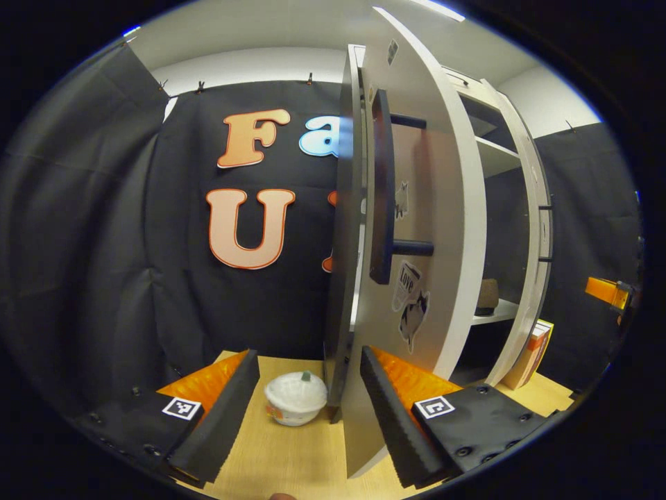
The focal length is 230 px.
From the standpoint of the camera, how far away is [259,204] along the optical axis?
73.6cm

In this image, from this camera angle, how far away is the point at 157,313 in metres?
0.618

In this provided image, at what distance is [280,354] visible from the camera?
31.53 inches

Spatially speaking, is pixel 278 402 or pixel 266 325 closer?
pixel 278 402

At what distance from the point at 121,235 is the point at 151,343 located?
47.9 cm

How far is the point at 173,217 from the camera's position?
66.8cm

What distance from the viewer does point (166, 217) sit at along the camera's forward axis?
0.648 metres

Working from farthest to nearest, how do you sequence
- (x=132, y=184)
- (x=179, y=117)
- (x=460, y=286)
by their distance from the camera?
(x=179, y=117)
(x=132, y=184)
(x=460, y=286)

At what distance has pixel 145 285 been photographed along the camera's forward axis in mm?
573

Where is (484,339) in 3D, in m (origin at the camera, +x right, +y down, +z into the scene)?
(0.534, 0.341, 0.573)

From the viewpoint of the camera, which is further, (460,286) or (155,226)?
(155,226)

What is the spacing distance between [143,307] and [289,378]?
1.985 ft

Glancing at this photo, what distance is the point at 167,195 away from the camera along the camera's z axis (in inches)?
25.27

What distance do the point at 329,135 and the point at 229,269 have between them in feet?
2.294

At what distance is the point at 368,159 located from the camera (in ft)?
1.160

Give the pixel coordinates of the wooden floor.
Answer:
[289,458]

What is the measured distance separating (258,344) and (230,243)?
0.473 m

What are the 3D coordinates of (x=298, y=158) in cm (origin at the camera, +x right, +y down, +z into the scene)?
(-11.8, -37.9, 74.2)
